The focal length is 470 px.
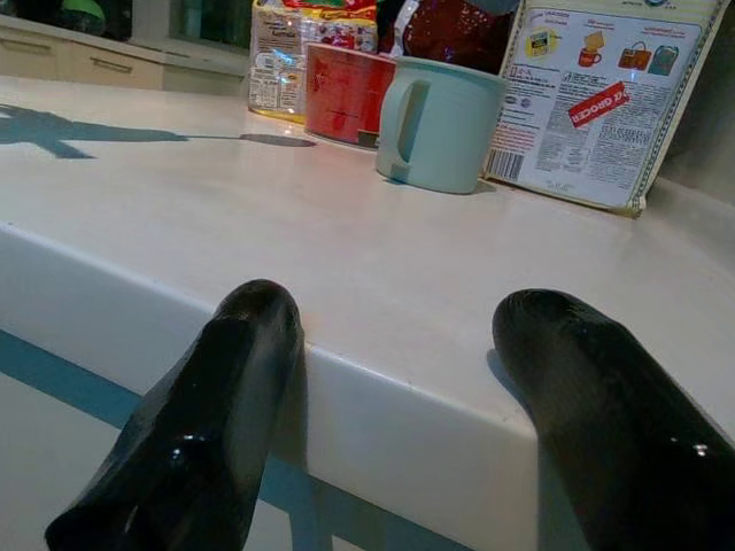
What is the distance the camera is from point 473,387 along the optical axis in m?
0.10

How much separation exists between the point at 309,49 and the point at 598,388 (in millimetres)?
458

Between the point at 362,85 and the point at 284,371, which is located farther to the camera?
the point at 362,85

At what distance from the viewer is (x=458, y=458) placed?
95mm

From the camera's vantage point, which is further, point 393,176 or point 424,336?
point 393,176

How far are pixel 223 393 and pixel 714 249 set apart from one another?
34.2cm

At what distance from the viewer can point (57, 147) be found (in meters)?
0.23

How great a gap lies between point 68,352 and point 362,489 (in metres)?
0.09

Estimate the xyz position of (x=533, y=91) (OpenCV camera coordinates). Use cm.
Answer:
(14.4, -15.2, 39.4)

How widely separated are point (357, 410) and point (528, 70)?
1.246ft

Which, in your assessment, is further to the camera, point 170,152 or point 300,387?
point 170,152

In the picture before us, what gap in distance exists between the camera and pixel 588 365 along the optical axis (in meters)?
0.07

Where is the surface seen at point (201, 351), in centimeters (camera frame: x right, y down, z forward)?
(-2.5, 1.3, 7.1)

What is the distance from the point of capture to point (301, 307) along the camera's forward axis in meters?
0.12

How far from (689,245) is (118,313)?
359mm

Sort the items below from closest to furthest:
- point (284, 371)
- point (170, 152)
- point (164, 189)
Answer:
point (284, 371)
point (164, 189)
point (170, 152)

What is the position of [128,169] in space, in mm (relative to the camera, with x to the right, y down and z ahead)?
(-111, -47, 217)

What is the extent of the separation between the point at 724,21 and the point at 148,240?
50.6 cm

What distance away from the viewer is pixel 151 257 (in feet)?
0.43

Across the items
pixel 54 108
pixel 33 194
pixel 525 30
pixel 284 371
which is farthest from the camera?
pixel 525 30

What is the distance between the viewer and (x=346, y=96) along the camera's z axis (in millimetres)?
443

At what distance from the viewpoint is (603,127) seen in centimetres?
38.1

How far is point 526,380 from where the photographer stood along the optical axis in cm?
9.6
